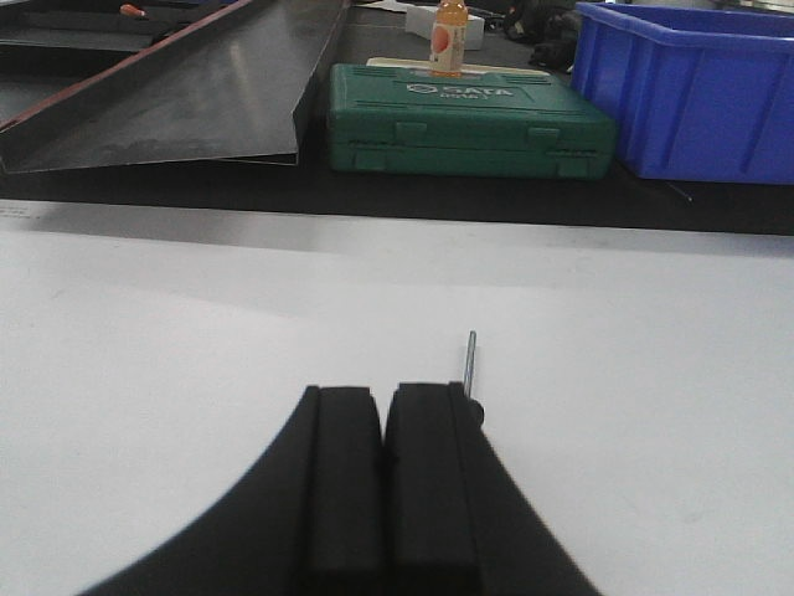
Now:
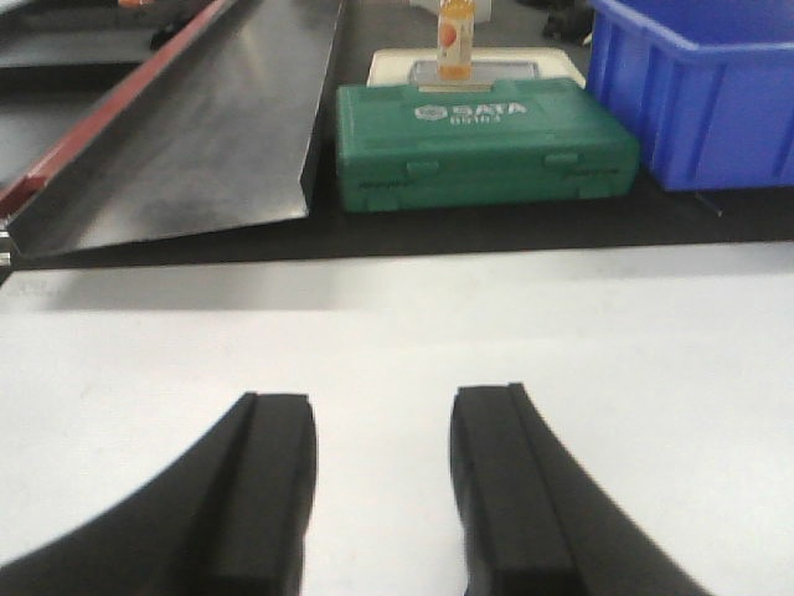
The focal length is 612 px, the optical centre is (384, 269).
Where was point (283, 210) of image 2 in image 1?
[273, 147]
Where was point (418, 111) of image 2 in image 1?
[410, 86]
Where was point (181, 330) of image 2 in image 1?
[160, 255]
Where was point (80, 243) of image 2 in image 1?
[66, 165]
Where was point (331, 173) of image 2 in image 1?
[321, 135]
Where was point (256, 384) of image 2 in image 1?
[229, 303]
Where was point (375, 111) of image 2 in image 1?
[368, 83]
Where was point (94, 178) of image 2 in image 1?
[86, 122]
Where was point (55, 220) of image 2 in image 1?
[43, 148]
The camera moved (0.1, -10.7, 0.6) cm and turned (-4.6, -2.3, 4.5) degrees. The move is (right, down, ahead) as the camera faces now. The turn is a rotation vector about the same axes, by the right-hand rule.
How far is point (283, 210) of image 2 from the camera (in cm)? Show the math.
Match in image 1: (273, 147)
Lens distortion: small
With the camera's turn undone = (273, 147) rotated by (4.6, 2.3, -4.5) degrees = (285, 104)
Parallax in y = 104 - 210 = -106 px
Pixels from centre = 104 - 269 = -165 px
Depth = (focal length · move down - pixels from centre · move ahead) / parallax = (612 · (-10.7) - (-165) · 0.6) / (-106) = (-6548.4 - (-99)) / (-106) = -6449.4 / (-106) = 60.8 cm
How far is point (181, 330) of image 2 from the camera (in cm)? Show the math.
Match in image 1: (160, 255)
Lens distortion: small
With the camera's turn undone = (160, 255) rotated by (4.6, 2.3, -4.5) degrees = (184, 223)
Parallax in y = 223 - 330 = -107 px
Pixels from centre = 223 - 269 = -46 px
Depth = (focal length · move down - pixels from centre · move ahead) / parallax = (612 · (-10.7) - (-46) · 0.6) / (-107) = (-6548.4 - (-27.6)) / (-107) = -6520.8 / (-107) = 60.9 cm
